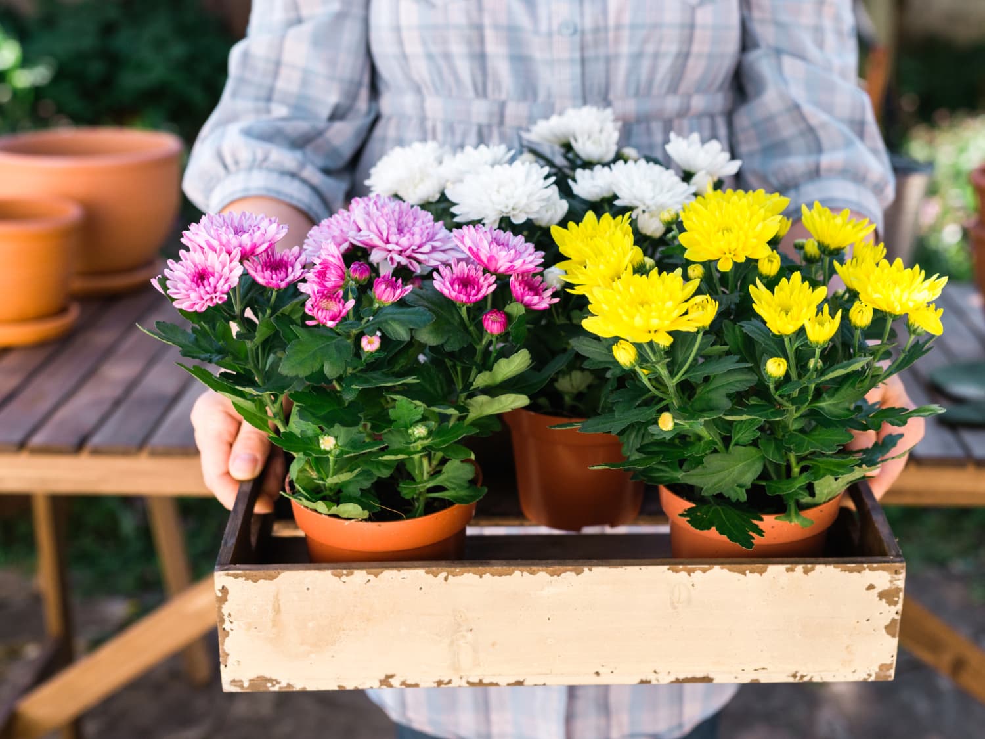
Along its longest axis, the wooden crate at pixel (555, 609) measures 17 inches.
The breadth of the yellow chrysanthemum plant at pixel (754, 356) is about 9 inches.
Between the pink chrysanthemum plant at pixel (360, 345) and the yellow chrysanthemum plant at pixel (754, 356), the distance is 10 inches.
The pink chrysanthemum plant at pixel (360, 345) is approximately 10 inches in width.
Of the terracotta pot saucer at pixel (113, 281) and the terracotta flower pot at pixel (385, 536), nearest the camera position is the terracotta flower pot.
